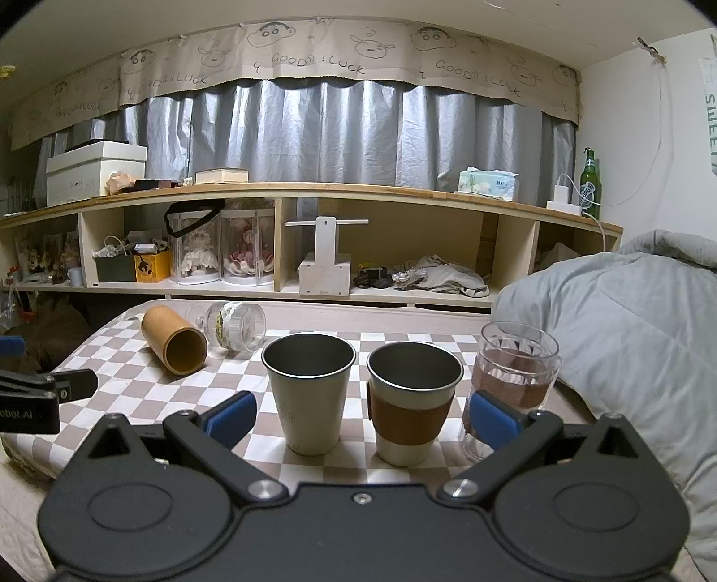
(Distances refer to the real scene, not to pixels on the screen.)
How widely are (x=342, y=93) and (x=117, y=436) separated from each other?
45.78 inches

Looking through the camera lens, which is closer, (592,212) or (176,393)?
(176,393)

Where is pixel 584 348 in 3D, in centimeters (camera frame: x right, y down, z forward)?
(38.1, 6.6, 48.8)

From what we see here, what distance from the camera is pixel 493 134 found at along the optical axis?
1.014 m

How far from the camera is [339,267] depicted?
32.54 inches

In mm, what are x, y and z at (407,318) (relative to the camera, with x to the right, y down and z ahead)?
(92, 19, 731)

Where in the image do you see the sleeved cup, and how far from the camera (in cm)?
[412, 403], 25.4 cm

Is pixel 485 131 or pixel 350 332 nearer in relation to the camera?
pixel 350 332

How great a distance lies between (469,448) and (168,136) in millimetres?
1307

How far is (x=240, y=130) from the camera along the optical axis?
0.953m

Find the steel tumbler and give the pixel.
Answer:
(309, 394)

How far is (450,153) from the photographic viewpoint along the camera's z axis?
3.402 feet

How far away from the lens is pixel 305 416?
0.275m

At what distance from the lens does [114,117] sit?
2.913 feet

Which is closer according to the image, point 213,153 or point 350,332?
point 350,332

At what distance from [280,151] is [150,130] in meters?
0.529

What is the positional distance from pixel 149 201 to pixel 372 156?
28.05 inches

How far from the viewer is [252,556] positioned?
3.8 cm

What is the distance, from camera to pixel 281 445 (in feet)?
1.021
